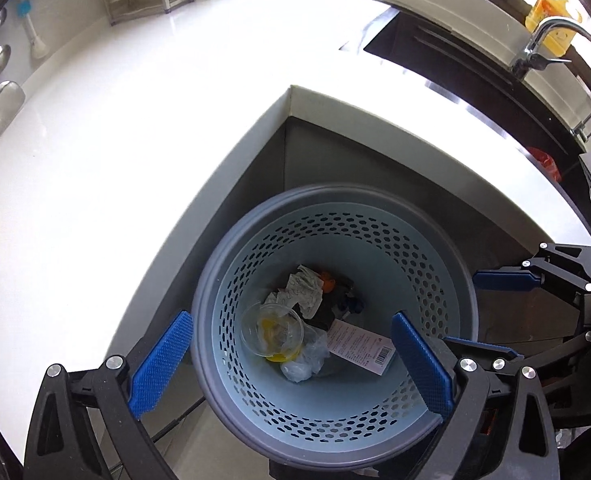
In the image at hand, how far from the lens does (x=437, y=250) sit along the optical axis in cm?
22.4

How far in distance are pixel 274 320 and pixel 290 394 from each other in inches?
4.56

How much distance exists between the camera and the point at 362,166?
9.71 inches

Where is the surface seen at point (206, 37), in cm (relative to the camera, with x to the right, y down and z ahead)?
(-10.9, -25.2, 21.5)

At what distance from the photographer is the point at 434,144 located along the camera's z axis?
165 millimetres

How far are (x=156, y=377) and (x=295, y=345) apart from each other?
30.0cm

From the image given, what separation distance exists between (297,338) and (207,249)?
0.22 metres

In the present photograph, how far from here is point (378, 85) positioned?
18.6 centimetres

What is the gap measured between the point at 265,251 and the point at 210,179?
0.13m

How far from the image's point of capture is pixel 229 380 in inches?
7.50

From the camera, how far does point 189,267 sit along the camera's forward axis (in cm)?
18.3

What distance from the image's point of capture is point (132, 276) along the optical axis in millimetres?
117

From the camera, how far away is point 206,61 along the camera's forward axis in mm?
190

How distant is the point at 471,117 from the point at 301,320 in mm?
345

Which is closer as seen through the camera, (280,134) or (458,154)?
(458,154)

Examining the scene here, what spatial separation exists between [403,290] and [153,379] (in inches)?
12.10

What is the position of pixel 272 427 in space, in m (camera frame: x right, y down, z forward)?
(-0.020, 0.169, 0.176)

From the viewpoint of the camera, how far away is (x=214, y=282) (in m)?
0.19

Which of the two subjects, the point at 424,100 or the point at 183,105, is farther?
the point at 424,100

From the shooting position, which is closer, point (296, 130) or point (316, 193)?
point (316, 193)

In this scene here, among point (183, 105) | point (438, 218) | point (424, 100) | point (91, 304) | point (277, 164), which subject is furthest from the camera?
point (277, 164)

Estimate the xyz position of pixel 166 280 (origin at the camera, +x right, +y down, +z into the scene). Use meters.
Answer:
(-0.083, 0.026, 0.143)

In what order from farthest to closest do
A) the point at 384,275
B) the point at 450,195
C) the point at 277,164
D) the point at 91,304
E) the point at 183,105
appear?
the point at 384,275 > the point at 277,164 > the point at 450,195 > the point at 183,105 > the point at 91,304
